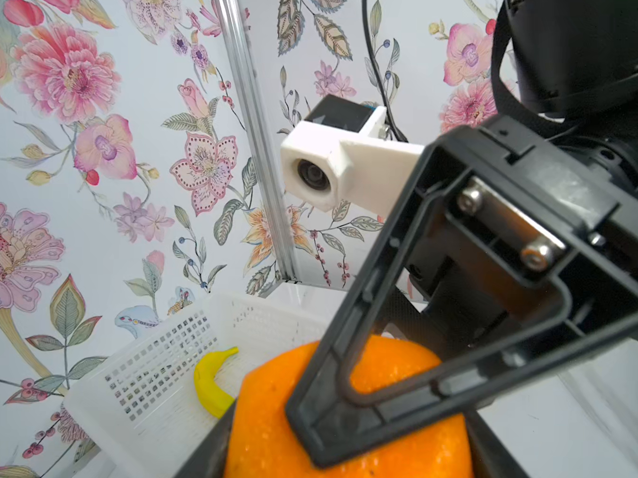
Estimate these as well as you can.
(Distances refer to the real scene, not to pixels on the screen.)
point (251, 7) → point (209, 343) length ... 63 cm
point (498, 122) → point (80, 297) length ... 61 cm
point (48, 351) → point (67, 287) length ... 9 cm
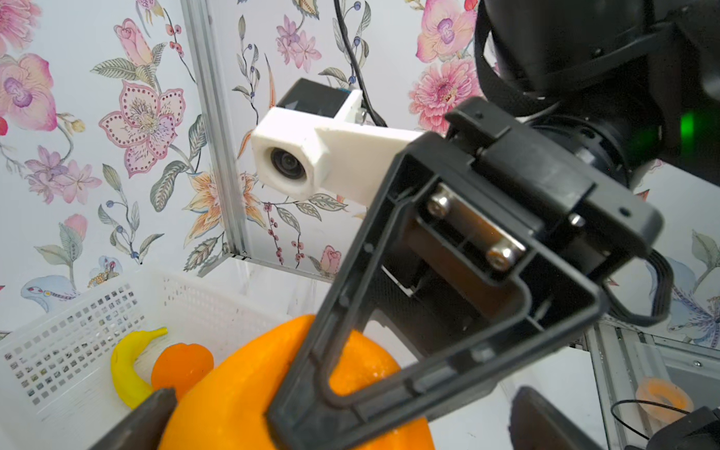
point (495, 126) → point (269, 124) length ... 10 cm
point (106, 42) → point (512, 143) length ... 67 cm
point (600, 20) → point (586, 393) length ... 50 cm
